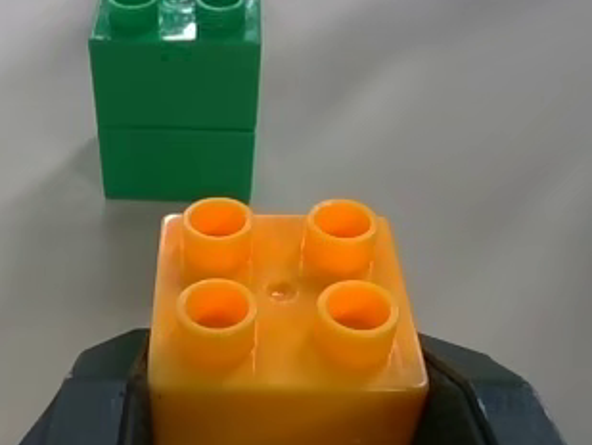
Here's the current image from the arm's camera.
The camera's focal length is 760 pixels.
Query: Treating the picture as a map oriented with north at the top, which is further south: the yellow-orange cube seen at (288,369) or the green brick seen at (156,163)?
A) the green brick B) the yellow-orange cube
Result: B) the yellow-orange cube
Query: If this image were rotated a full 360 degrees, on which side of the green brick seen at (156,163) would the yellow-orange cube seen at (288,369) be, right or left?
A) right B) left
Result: A) right
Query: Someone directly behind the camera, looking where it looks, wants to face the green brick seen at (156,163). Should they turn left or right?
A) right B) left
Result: B) left
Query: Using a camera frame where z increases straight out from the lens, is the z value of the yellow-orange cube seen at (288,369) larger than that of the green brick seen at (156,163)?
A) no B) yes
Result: A) no
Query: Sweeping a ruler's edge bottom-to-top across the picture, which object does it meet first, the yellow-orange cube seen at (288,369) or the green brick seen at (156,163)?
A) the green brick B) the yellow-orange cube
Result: B) the yellow-orange cube
